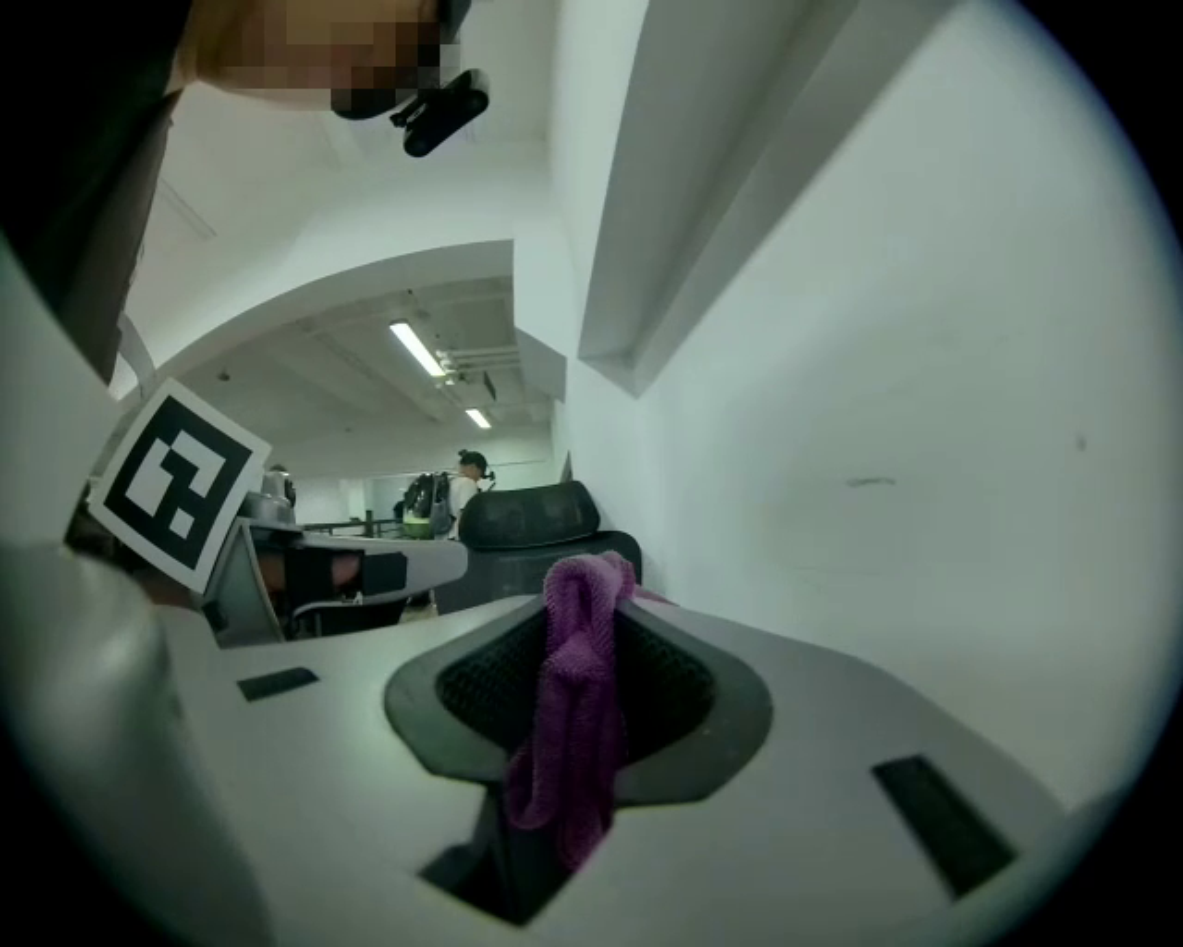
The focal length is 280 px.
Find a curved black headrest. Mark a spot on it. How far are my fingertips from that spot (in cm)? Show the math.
Where the fingertips would meet: pixel (568, 597), depth: about 10.7 cm
Curved black headrest: pixel (544, 515), depth: about 77.2 cm
Forward = object depth - fingertip depth = 77.2 - 10.7 = 66.5 cm
Right of the fingertips: about -11.0 cm
Down from the fingertips: about 8.3 cm
Distance = sqrt(forward^2 + right^2 + down^2) = sqrt(66.5^2 + (-11.0)^2 + 8.3^2) = 67.9 cm
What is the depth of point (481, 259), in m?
1.104
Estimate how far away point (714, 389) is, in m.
0.454
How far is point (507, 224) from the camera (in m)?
1.029
